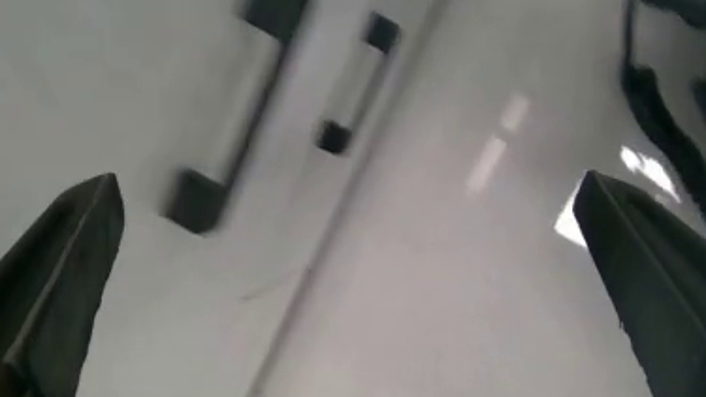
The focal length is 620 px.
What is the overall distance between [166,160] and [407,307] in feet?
1.392

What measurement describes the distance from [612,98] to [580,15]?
79 millimetres

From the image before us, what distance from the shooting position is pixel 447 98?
2.016 ft

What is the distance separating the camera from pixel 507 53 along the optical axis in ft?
1.940

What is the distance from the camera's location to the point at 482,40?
23.53 inches

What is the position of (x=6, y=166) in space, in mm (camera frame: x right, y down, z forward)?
(-108, -10, 185)

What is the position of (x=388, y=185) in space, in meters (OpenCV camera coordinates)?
(0.036, -0.013, 0.643)

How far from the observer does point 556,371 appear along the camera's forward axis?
0.598 metres

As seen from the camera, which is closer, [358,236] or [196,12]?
[196,12]

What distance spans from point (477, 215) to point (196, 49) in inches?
16.42

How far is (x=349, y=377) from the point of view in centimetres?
67.7

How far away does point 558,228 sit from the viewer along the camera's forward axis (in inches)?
23.17

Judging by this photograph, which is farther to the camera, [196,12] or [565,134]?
[565,134]

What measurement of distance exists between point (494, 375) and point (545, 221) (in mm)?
162

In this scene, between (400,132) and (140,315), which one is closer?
(140,315)

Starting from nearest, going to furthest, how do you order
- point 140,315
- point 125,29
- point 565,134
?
point 125,29, point 140,315, point 565,134

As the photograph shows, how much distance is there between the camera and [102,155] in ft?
0.736

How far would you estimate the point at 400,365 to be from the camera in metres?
0.654

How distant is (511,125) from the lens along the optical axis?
23.42 inches

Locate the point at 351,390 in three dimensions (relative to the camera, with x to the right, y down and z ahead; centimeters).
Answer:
(-0.2, 21.3, 67.8)

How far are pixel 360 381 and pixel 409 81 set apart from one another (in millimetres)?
323

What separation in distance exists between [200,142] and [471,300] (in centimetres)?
40.8

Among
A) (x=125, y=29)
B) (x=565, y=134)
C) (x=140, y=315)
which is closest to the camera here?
(x=125, y=29)
